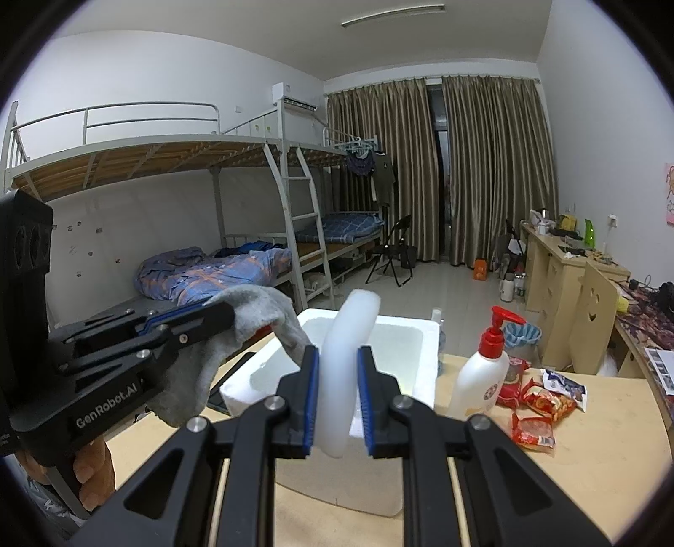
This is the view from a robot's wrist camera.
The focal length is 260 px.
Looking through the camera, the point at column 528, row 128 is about 2.11 meters away.
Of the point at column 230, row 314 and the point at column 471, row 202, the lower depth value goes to the point at column 230, row 314.
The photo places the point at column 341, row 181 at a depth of 3.78 meters.
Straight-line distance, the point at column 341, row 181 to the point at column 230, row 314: 4.00 meters.
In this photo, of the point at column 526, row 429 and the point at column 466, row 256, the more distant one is the point at column 466, row 256.
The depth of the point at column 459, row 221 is 3.06 meters.
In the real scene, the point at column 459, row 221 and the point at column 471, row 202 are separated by 0.31 meters, point to point.
